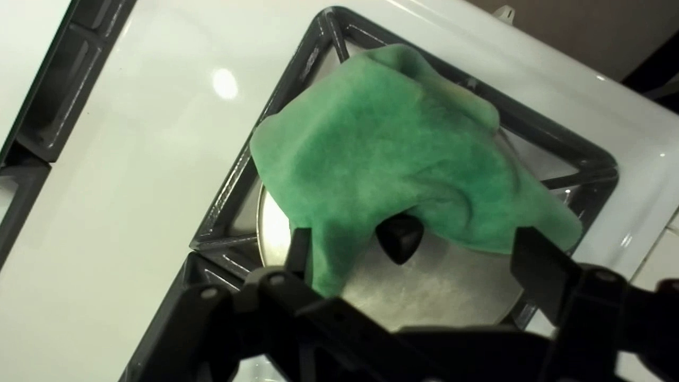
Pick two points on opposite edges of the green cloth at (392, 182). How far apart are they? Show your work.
Physical size ≈ 11.9 cm
Opposite edges: (291, 229), (502, 133)
Apparent size = sqrt((502 - 291)^2 + (229 - 133)^2) = 232 px
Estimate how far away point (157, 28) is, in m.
0.328
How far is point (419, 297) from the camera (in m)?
0.230
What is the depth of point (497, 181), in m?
0.181
